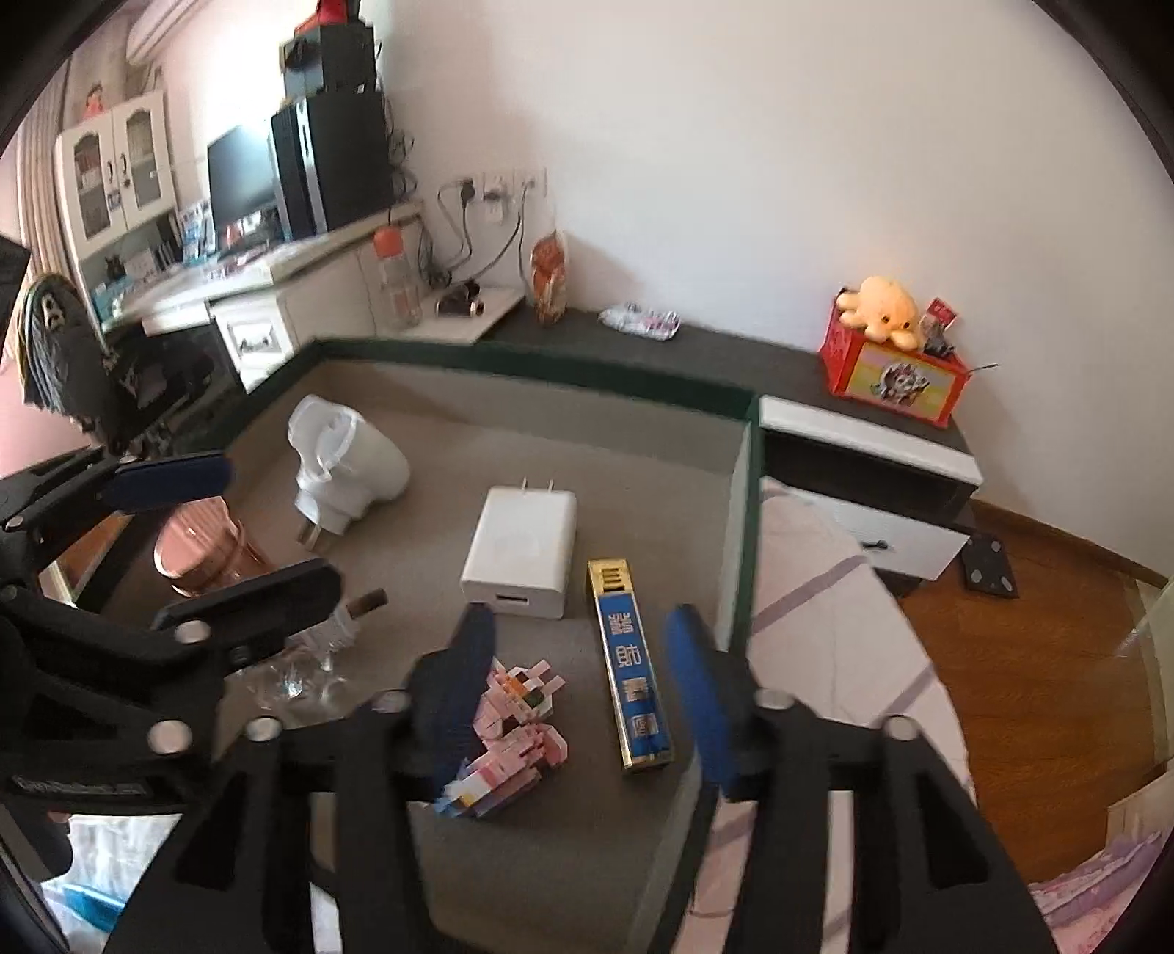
the box at (x=907, y=382) vs the white charger at (x=515, y=571) farther: The box.
